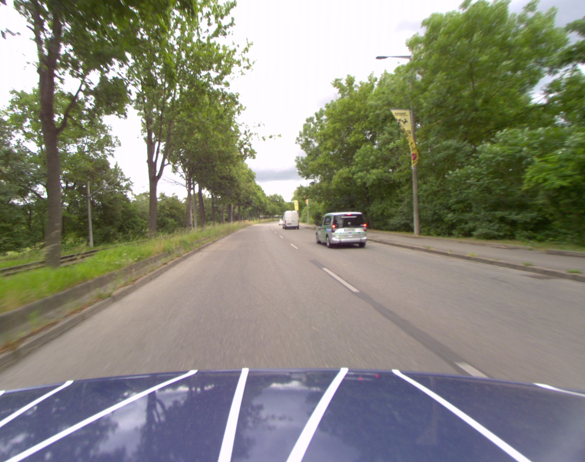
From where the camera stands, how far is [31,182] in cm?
2015

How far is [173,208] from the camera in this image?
2376 inches

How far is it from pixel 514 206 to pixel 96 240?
34332 millimetres

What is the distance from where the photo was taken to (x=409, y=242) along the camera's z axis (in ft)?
52.2

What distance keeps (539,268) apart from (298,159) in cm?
2907

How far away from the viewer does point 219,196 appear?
128ft

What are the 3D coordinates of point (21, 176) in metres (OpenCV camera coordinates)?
(-24.35, -4.83, 22.49)

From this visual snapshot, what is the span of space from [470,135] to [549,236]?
6.23 meters

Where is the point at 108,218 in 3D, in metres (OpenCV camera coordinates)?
(-23.82, -1.60, 34.40)

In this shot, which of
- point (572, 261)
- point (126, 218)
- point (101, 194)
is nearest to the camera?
point (572, 261)

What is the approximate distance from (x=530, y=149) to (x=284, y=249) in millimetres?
10233

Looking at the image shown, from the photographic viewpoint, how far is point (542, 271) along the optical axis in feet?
27.6

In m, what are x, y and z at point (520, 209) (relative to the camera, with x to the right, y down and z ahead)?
(9.26, -0.92, 13.96)

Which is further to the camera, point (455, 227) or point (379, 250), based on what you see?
point (455, 227)

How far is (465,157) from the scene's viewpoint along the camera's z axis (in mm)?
15393

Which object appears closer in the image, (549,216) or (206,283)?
(206,283)

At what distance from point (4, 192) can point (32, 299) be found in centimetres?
2173

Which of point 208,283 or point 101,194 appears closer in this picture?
point 208,283

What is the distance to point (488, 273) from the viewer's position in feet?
29.1

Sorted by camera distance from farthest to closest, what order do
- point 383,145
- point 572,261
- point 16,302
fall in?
point 383,145
point 572,261
point 16,302

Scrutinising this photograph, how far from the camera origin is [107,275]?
6.34 metres

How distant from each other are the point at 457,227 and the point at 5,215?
29.2 metres

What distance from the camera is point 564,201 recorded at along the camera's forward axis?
10.9 metres
